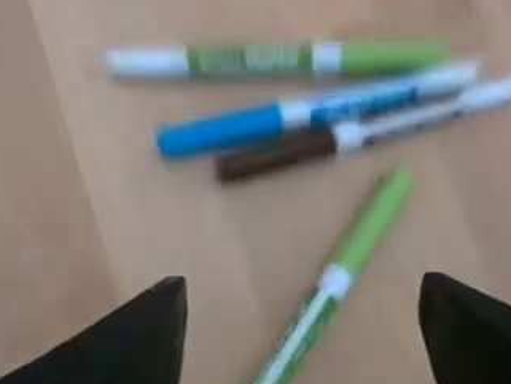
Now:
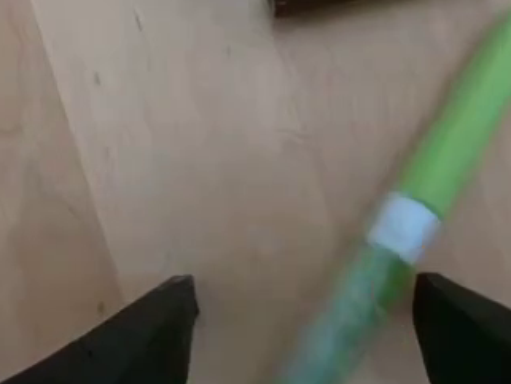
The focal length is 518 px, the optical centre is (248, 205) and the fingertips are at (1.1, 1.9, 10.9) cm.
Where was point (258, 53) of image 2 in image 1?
[213, 199]
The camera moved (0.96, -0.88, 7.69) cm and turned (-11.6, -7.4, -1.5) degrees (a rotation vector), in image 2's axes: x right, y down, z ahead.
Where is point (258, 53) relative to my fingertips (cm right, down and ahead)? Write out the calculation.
In image 1: (213, 199)
Lens distortion: small
Without the rotation = (213, 199) rotated by (11.6, 7.4, 1.5) degrees = (282, 92)
Disparity in y = 92 − 53 = 39 px
Pixels from centre = 92 − 205 = -113 px
Depth = (focal length × move down − pixels from centre × move ahead) / disparity = (518 × (-0.88) − (-113) × 7.69) / 39 = (-455.84 − (-868.97)) / 39 = 413.13 / 39 = 10.6 cm
Right of the camera = (x − centre x) × depth / focal length = (258 − 248) × 10.6 / 518 = 0.2 cm
Down from the camera = (y − centre y) × depth / focal length = (53 − 205) × 10.6 / 518 = -3.1 cm
From the fingertips = (right, down, depth) − fingertips = (0.2, -3.1, 10.6) − (1.1, 1.9, 10.9) = (-0.9, -5.0, -0.3) cm
Between the fingers? no
